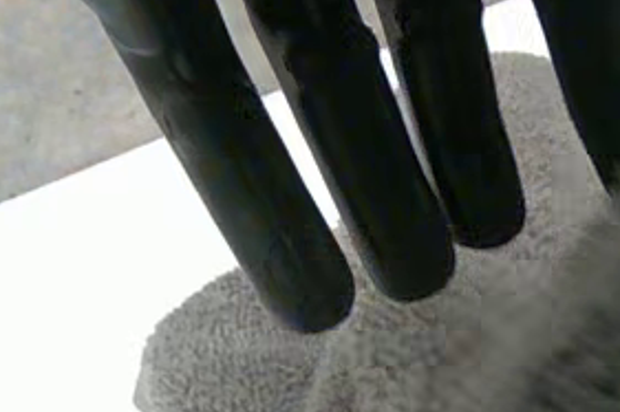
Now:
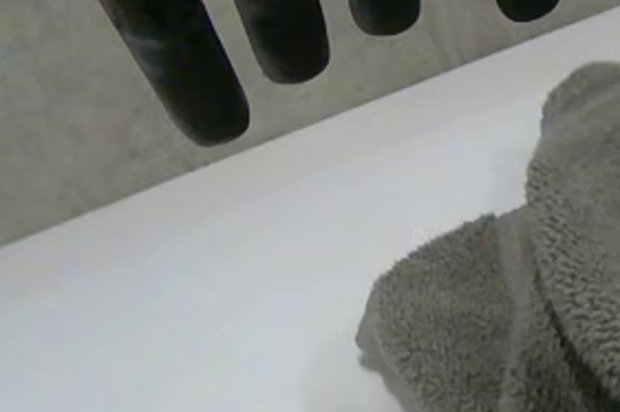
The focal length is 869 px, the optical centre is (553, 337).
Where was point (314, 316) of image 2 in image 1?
[124, 367]
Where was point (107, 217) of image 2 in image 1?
out of view
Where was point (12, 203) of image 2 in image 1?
out of view
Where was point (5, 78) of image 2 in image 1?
out of view
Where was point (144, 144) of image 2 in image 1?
out of view
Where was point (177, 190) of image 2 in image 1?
out of view
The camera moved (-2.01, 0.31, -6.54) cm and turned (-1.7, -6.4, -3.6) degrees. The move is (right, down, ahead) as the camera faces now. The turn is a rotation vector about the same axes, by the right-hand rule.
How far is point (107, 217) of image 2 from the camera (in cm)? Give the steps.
Same point in image 1: out of view, so can't triangulate
Estimated depth ≈ 66.8 cm
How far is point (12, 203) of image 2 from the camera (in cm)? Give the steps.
Same point in image 1: out of view, so can't triangulate
Estimated depth ≈ 67.0 cm
